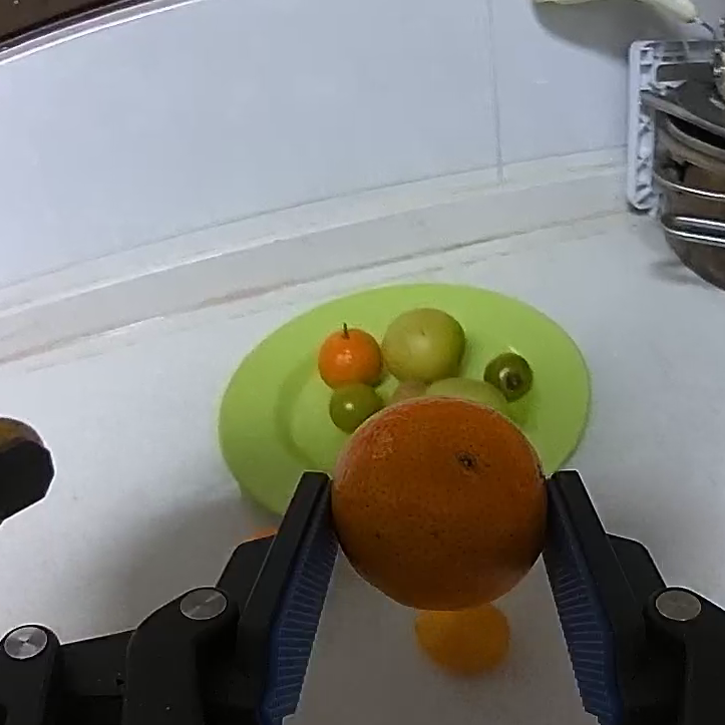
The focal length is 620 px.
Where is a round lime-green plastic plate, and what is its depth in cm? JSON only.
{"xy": [277, 434], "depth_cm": 34.7}
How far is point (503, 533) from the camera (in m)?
0.098
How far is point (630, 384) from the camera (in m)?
0.372
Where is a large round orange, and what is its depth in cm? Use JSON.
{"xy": [438, 497], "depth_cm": 9.8}
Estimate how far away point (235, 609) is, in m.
0.073
